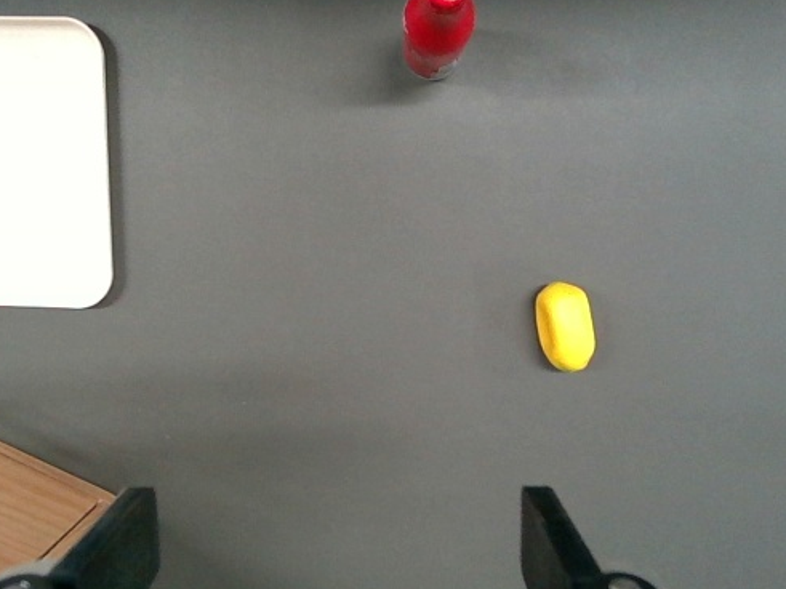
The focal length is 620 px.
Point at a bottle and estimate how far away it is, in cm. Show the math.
Location: (439, 15)
Edges: (404, 20), (474, 20)
Apparent size = 474 - 404 = 70 px
Physical size: about 4.8 cm
Depth = focal length * physical size / apparent size = 620 * 4.8 / 70 = 42.5 cm
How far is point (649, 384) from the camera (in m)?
0.578
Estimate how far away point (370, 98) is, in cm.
55.4
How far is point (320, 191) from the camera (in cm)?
56.6
